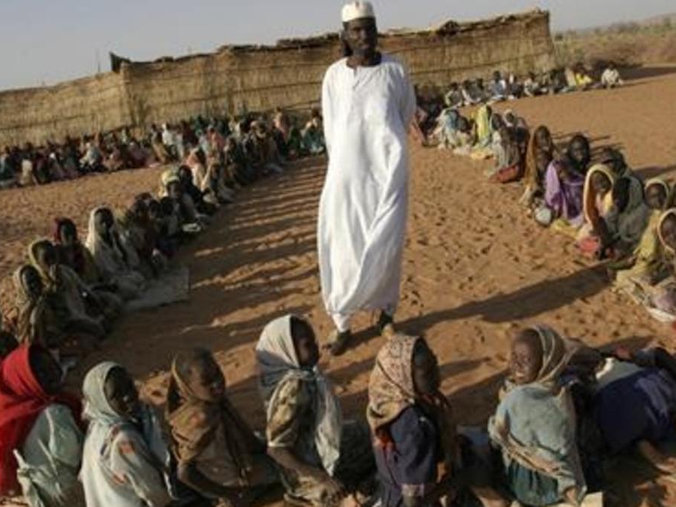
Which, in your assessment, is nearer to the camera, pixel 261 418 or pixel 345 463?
pixel 345 463

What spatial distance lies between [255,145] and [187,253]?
6.81 meters

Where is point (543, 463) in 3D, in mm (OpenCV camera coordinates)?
(968, 987, 3693)

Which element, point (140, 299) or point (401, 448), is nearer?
point (401, 448)

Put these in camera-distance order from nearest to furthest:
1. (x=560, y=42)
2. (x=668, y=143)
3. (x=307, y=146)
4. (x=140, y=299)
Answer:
(x=140, y=299)
(x=668, y=143)
(x=307, y=146)
(x=560, y=42)

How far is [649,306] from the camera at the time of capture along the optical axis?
6271mm

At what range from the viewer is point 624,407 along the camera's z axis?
3.99m

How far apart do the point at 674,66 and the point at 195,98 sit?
58.2 feet

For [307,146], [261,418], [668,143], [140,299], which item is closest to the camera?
[261,418]

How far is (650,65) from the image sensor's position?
99.4 ft

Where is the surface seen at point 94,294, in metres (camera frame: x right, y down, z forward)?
(-2.27, 0.38, 7.36)

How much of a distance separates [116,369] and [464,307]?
3612mm

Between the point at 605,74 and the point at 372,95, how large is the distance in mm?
20936

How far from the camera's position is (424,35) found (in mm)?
24852

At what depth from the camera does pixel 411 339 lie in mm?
3675

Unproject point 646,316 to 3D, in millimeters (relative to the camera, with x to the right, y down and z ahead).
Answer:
(2438, 499, 6186)

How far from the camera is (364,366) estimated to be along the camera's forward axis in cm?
565

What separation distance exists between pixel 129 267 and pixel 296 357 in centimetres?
467

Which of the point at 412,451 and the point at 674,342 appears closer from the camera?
the point at 412,451

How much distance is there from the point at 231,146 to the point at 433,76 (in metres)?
12.0

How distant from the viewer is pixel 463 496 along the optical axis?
390 cm

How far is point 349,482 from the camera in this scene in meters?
4.14

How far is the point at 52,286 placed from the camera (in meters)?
6.75
